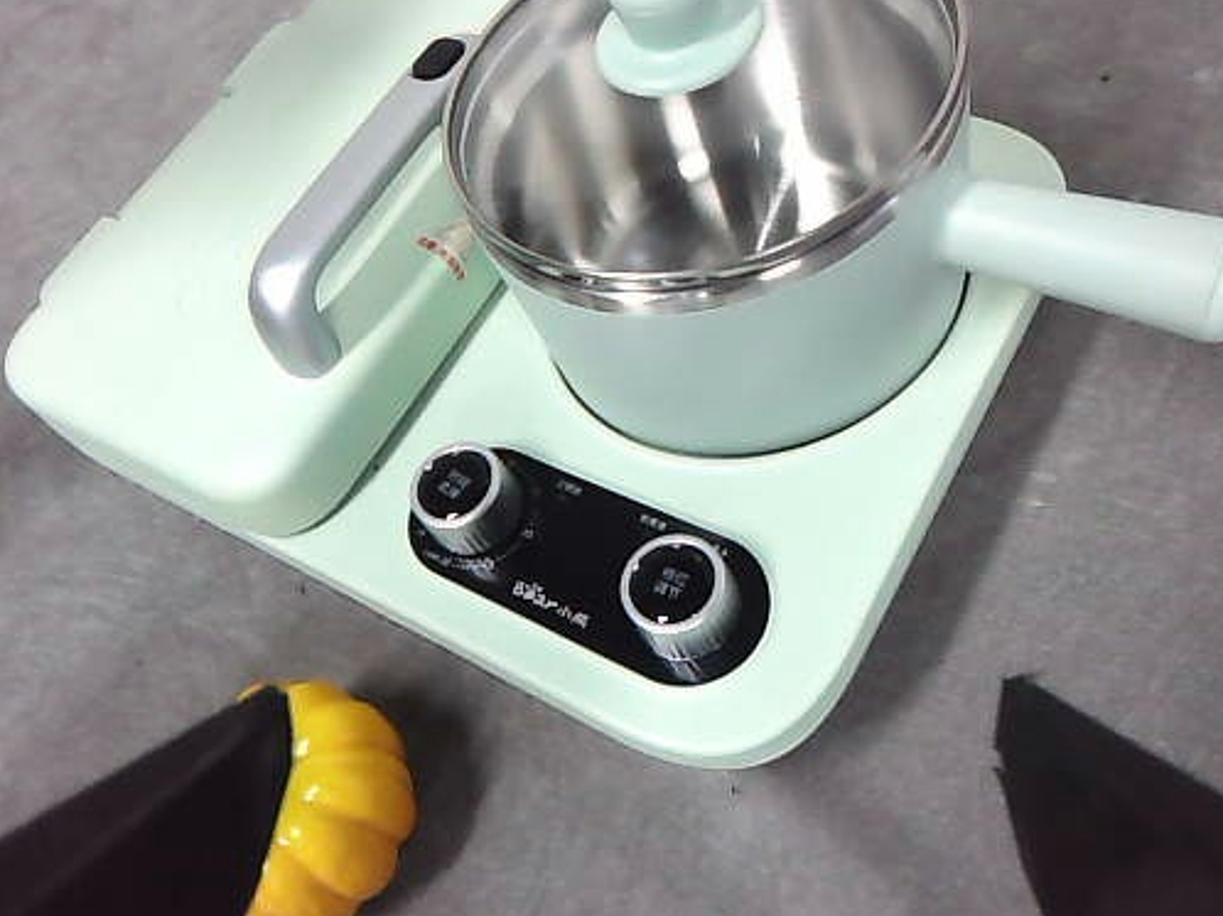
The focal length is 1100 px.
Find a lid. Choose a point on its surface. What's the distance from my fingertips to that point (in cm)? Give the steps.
Where the fingertips would meet: pixel (652, 719), depth ~ 12.3 cm
Lid: pixel (703, 106), depth ~ 31.1 cm
Ahead = object depth - fingertip depth = 31.1 - 12.3 = 18.8 cm
Right of the fingertips ~ 1.6 cm
Down from the fingertips ~ -12.7 cm
Straight-line distance = sqrt(ahead**2 + right**2 + down**2) = sqrt(18.8**2 + 1.6**2 + (-12.7)**2) = 22.7 cm
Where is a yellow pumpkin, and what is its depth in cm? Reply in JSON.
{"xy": [347, 806], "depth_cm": 34.9}
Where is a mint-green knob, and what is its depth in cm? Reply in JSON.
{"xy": [686, 20], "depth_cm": 30.0}
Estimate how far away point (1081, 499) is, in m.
0.383
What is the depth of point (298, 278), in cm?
36.8
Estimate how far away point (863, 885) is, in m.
0.340
